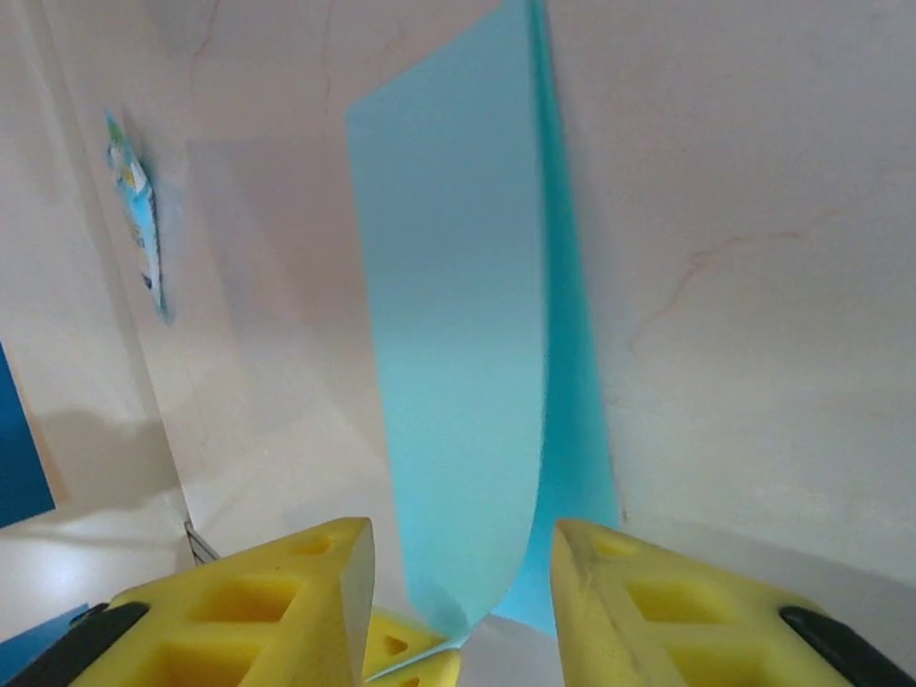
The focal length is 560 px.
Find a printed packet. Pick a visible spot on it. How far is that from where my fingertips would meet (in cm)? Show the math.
Where the fingertips would meet: at (463, 544), depth ~ 9.4 cm
Printed packet: at (136, 215), depth ~ 44.8 cm
Ahead = object depth - fingertip depth = 44.8 - 9.4 = 35.4 cm
Right of the fingertips ~ -25.7 cm
Down from the fingertips ~ -13.7 cm
Total distance = sqrt(ahead**2 + right**2 + down**2) = sqrt(35.4**2 + (-25.7)**2 + (-13.7)**2) = 45.8 cm
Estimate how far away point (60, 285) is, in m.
0.654
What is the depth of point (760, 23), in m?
0.103
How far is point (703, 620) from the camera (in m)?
0.071
